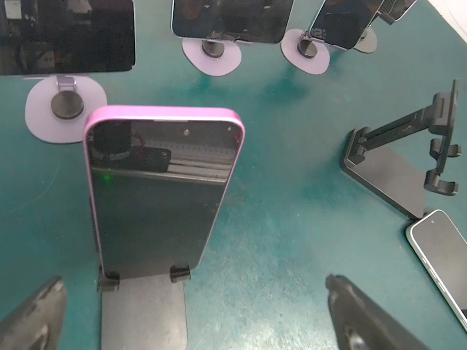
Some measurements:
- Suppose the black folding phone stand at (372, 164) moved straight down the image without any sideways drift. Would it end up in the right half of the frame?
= yes
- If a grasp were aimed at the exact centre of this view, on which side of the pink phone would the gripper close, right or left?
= right
